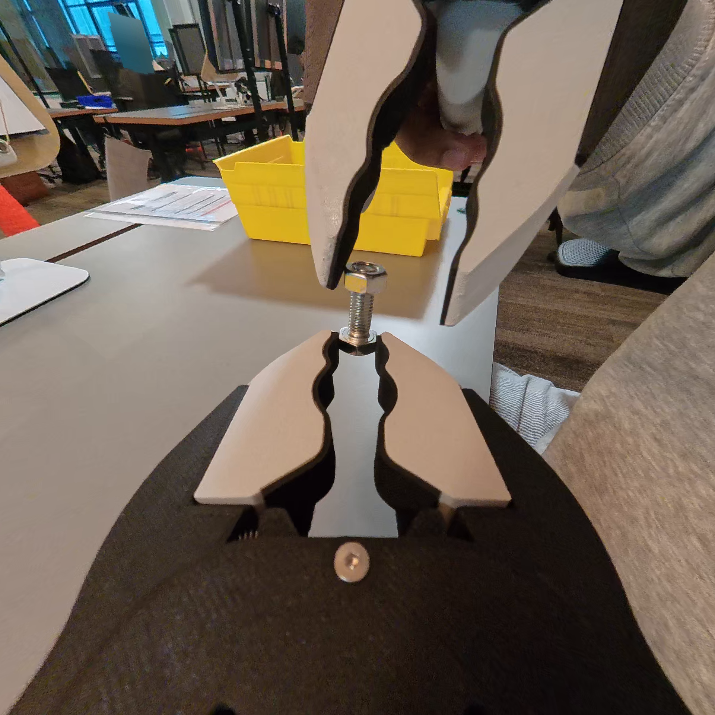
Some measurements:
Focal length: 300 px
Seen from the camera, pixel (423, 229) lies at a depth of 0.368 metres.
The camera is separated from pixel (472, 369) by 0.251 metres.
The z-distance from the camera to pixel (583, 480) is 0.172 metres.
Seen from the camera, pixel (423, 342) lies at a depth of 0.278 metres.
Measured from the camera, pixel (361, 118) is 0.093 metres away.
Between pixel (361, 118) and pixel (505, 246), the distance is 0.059 metres.
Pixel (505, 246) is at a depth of 0.089 metres.
